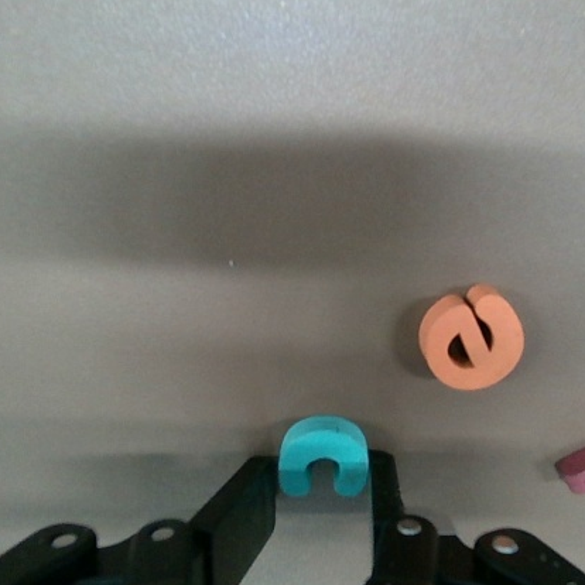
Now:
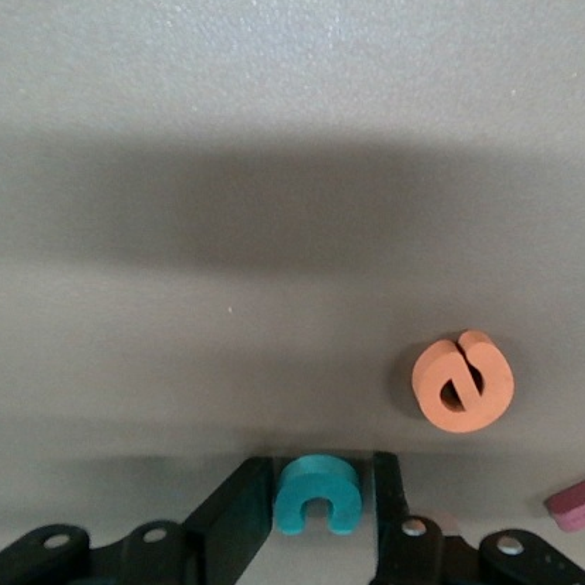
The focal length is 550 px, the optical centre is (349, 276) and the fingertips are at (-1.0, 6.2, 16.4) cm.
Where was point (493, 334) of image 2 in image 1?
[503, 288]
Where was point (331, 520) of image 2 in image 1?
[337, 482]
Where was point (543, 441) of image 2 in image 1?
[553, 401]
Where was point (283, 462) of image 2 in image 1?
[288, 429]
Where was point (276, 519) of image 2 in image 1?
[281, 484]
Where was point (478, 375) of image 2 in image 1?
[486, 330]
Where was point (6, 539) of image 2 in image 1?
[13, 537]
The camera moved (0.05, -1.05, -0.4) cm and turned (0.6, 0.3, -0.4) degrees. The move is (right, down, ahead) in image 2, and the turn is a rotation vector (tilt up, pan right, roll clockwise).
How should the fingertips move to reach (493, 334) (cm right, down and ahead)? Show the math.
Same point in image 1: (503, 288)
Lens distortion: small
Corrected for the turn = (503, 288) rotated by (-0.6, -0.3, 0.4) degrees = (500, 295)
Parallax in y = 295 − 334 = -39 px
Pixels from centre = 295 − 276 = 19 px
Depth = (focal length × move down − pixels from centre × move ahead) ÷ parallax = (550 × (-1.05) − 19 × (-0.4)) ÷ (-39) = (-577.5 − (-7.6)) ÷ (-39) = -569.9 ÷ (-39) = 14.6 cm
Right of the camera = (x − centre x) × depth ÷ focal length = (493 − 349) × 14.6 ÷ 550 = 3.8 cm
Down from the camera = (y − centre y) × depth ÷ focal length = (334 − 276) × 14.6 ÷ 550 = 1.5 cm
Offset = (right, down, depth) − fingertips = (3.8, 1.5, 14.6) − (-1.0, 6.2, 16.4) = (4.8, -4.7, -1.8) cm
Between the fingers? no
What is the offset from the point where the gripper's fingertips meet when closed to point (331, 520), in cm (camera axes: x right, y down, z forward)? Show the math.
Same point in image 1: (337, 482)
Lens distortion: small
Corrected for the turn = (337, 482) rotated by (-0.6, -0.3, 0.4) degrees = (333, 489)
Parallax in y = 489 − 520 = -31 px
Pixels from centre = 489 − 276 = 213 px
Depth = (focal length × move down − pixels from centre × move ahead) ÷ parallax = (550 × (-1.05) − 213 × (-0.4)) ÷ (-31) = (-577.5 − (-85.2)) ÷ (-31) = -492.3 ÷ (-31) = 15.9 cm
Right of the camera = (x − centre x) × depth ÷ focal length = (331 − 349) × 15.9 ÷ 550 = -0.5 cm
Down from the camera = (y − centre y) × depth ÷ focal length = (520 − 276) × 15.9 ÷ 550 = 7.1 cm
Offset = (right, down, depth) − fingertips = (-0.5, 7.1, 15.9) − (-1.0, 6.2, 16.4) = (0.5, 0.9, -0.5) cm
Between the fingers? yes
